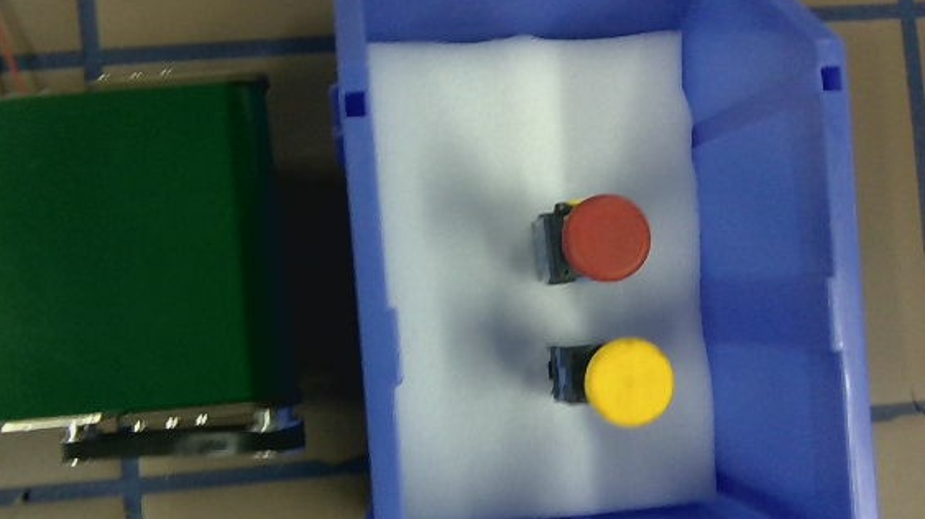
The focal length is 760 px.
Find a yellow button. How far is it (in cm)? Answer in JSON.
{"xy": [631, 381], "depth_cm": 32.4}
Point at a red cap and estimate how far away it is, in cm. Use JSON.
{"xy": [605, 240], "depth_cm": 32.4}
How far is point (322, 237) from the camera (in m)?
0.423
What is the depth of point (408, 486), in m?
0.394
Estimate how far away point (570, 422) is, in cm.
40.1
